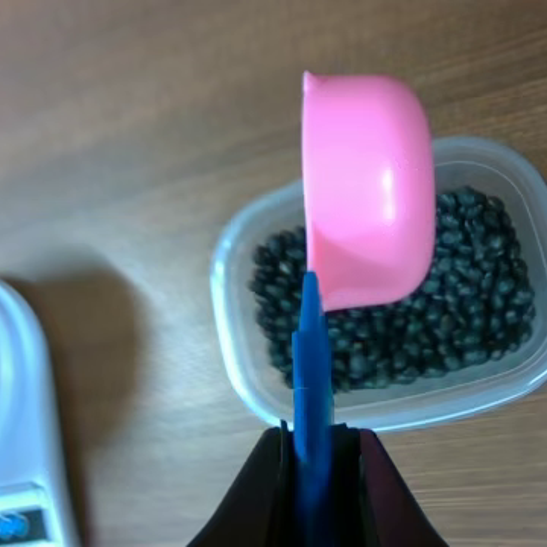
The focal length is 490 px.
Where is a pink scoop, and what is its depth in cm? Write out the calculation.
Pixel: (366, 152)
Opposite edges: (368, 76), (368, 304)
Size in pixels = 304 - 76 = 228 px
Real size ≈ 6.3 cm
Depth = focal length · real size / size in pixels = 490 · 6.3 / 228 = 13.5 cm
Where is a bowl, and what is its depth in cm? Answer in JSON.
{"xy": [477, 164], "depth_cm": 21.9}
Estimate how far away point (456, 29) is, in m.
0.295
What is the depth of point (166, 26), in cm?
35.9
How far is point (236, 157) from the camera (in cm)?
33.0
